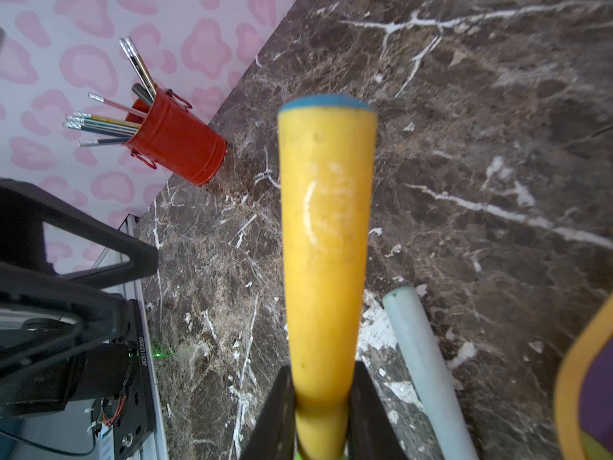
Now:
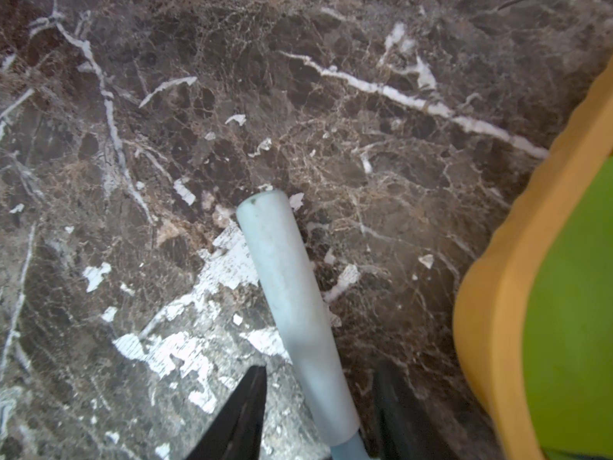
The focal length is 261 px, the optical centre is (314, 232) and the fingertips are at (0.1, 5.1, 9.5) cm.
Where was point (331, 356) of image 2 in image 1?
[455, 412]
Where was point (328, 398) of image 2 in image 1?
[453, 444]
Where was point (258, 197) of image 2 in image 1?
[397, 291]
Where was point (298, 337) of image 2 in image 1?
[429, 393]
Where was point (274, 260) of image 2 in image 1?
[410, 335]
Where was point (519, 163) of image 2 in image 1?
out of view
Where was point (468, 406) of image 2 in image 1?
out of view
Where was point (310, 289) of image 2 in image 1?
[436, 358]
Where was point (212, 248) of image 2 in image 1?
[362, 319]
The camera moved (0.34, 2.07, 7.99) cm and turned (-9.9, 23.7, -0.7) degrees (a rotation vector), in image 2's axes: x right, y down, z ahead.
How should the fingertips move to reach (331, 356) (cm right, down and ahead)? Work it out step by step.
Same point in image 1: (455, 412)
Lens distortion: small, but non-square pixels can throw off triangulation
Depth by eye ≈ 10.9 cm
Right of the camera ≈ 0.7 cm
Down from the camera ≈ 4.9 cm
From the fingertips = (right, down, depth) − fingertips = (0.7, 4.9, 10.9) − (0.1, 5.1, 9.5) = (0.6, -0.2, 1.4) cm
Between the fingers? maybe
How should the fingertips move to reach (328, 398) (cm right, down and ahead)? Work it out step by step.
Same point in image 1: (453, 444)
Lens distortion: small, but non-square pixels can throw off triangulation
Depth by eye ≈ 10.5 cm
Right of the camera ≈ 0.6 cm
Down from the camera ≈ 6.2 cm
From the fingertips = (right, down, depth) − fingertips = (0.6, 6.2, 10.5) − (0.1, 5.1, 9.5) = (0.5, 1.1, 1.0) cm
Between the fingers? maybe
